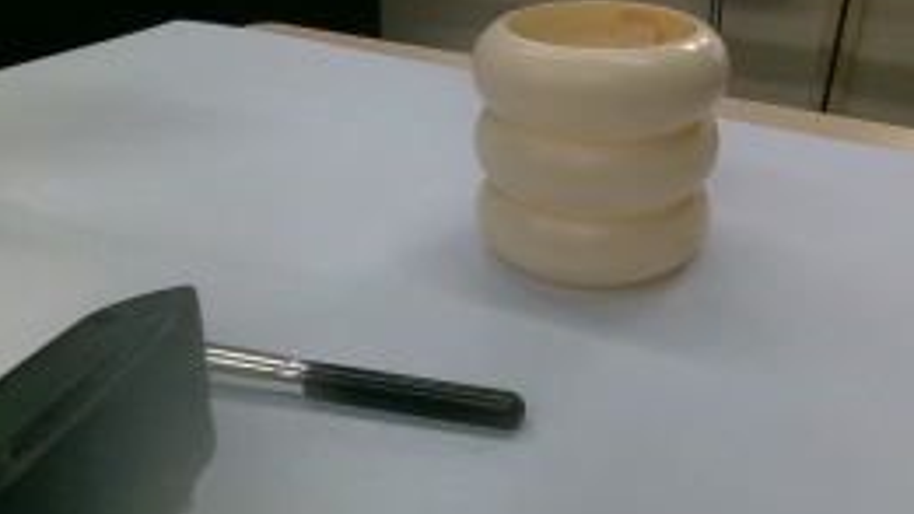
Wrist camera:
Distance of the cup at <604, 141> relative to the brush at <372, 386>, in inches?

About 4.7 inches.

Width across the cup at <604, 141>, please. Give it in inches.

About 3.7 inches.

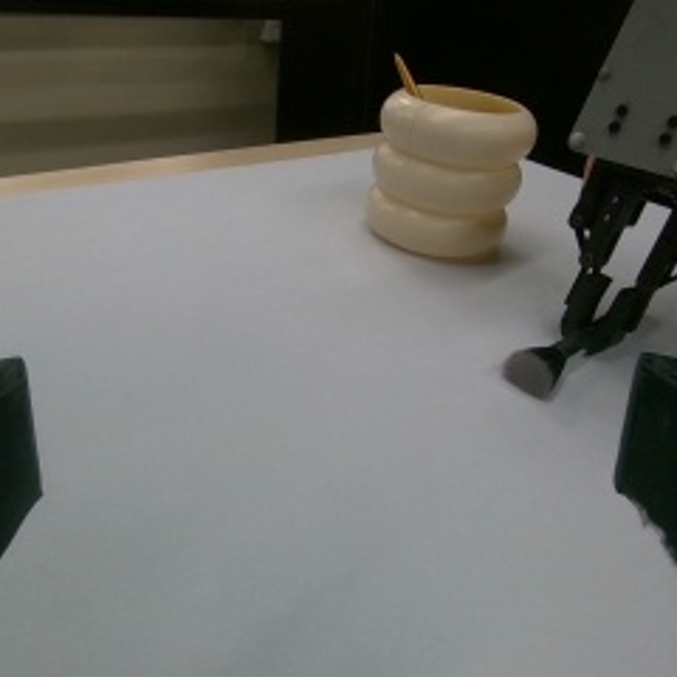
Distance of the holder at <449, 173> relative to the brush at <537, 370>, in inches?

About 6.1 inches.

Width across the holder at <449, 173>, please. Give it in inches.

About 3.8 inches.

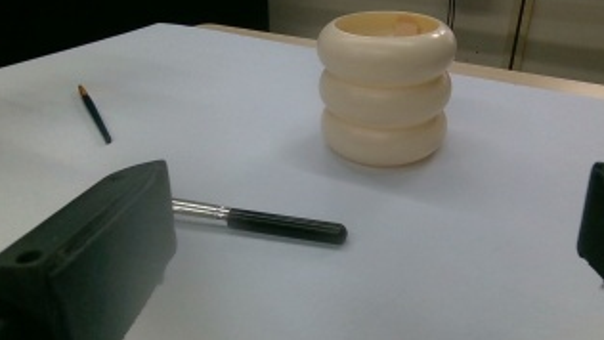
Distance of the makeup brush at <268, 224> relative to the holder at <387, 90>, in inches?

About 4.7 inches.

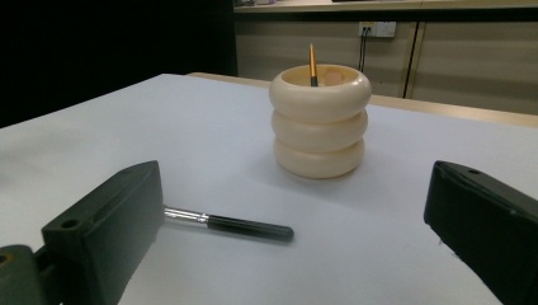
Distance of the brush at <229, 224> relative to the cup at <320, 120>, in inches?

About 4.8 inches.

